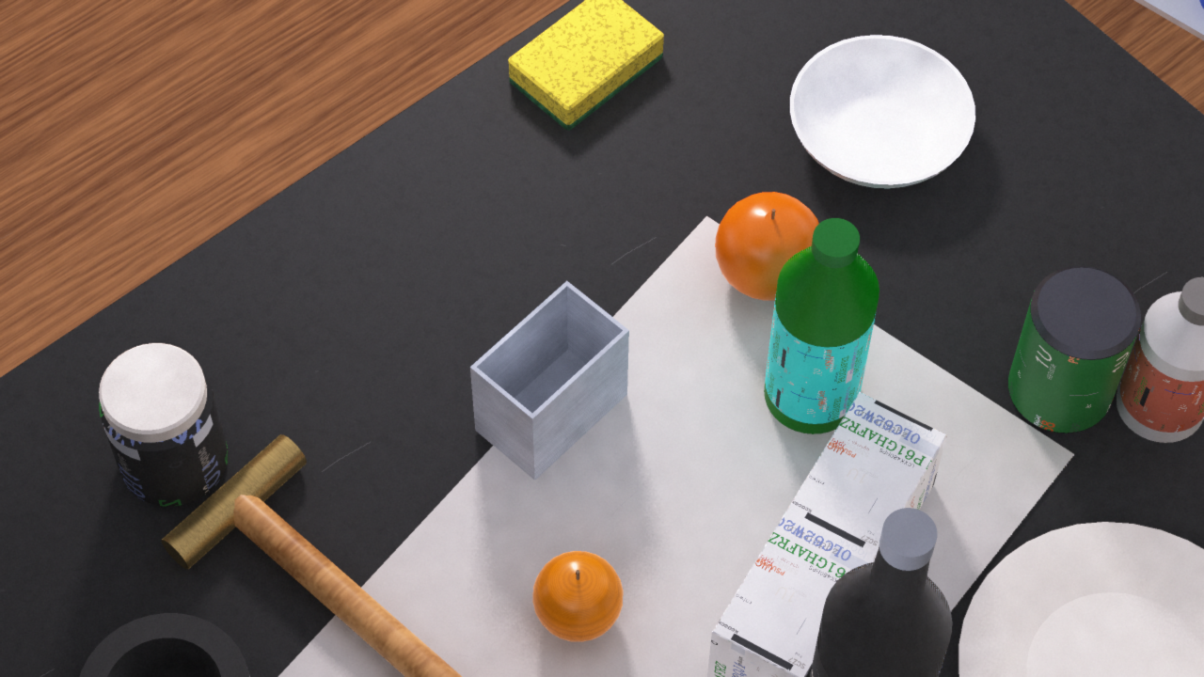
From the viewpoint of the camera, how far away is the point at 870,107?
1.836 m

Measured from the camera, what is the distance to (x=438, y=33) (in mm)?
2916

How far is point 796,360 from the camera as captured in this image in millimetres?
1615

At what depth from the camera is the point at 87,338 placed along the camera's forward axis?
1.731 meters

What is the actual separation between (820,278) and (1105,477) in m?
0.278

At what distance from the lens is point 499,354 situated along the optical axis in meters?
1.632

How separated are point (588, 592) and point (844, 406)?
0.236 metres

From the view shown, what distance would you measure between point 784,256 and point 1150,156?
32.3 cm

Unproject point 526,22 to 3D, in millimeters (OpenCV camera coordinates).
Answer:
(-92, -384, 2925)

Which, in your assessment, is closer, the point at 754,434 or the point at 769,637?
the point at 769,637

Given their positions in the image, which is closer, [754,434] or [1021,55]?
[754,434]

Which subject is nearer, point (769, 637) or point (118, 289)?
point (769, 637)

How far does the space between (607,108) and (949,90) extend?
0.260 m

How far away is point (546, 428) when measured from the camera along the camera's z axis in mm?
1627

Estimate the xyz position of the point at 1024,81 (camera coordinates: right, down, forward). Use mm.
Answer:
(325, -198, 1855)

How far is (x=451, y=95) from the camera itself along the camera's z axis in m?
1.845

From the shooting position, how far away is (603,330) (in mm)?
1655
